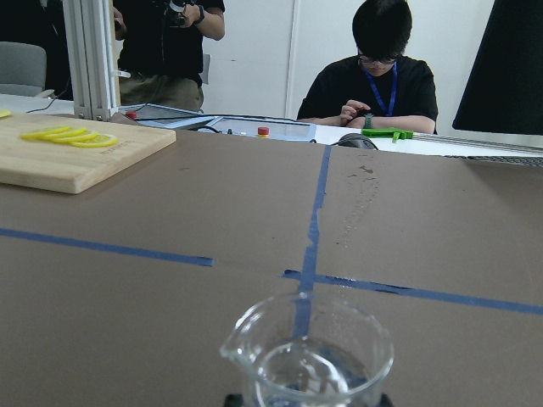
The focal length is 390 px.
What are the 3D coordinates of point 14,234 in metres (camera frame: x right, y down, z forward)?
(-0.207, 0.026, 0.314)

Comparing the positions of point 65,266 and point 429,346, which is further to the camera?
point 65,266

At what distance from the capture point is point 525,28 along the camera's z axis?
59.3 cm

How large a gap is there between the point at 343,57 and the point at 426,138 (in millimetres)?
1339

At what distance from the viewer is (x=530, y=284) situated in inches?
11.74

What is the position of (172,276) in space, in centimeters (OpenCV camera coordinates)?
(-7.0, 5.3, 27.6)

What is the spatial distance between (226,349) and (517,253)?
0.28 metres

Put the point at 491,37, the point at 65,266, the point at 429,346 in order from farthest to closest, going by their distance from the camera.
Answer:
the point at 491,37
the point at 65,266
the point at 429,346

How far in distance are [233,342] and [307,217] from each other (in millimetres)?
187

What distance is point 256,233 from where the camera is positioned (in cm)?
34.4

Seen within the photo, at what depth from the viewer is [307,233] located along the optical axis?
35.1 centimetres

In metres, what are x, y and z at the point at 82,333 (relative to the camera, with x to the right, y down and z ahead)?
(-0.106, 0.073, 0.219)

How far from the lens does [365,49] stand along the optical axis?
54.77 inches

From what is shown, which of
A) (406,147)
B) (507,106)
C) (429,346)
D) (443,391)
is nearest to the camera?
(443,391)

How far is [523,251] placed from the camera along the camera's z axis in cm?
34.8

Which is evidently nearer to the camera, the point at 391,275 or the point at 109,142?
the point at 391,275

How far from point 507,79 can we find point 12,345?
0.72 m

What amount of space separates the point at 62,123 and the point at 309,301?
1.693 feet

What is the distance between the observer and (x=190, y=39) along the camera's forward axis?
65.44 inches

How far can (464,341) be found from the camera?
0.23m

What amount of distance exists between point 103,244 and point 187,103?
4.877ft

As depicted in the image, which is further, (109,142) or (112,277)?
(109,142)

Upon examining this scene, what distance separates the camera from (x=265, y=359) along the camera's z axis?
0.658ft
